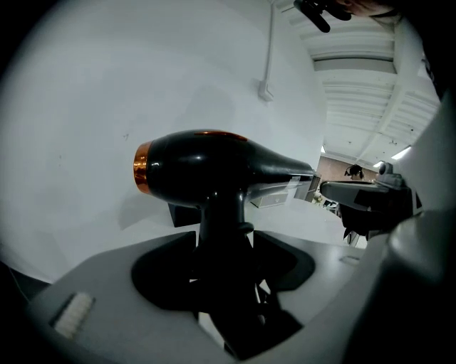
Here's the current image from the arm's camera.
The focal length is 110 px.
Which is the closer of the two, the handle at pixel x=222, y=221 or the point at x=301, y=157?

The handle at pixel x=222, y=221.

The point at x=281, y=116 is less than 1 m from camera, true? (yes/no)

Yes.

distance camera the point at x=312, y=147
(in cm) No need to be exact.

About 125 cm.

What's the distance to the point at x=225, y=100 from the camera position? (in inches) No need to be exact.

About 14 in.

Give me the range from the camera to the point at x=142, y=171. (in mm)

About 90 mm.

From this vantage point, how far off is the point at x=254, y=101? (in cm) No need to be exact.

About 44 cm.

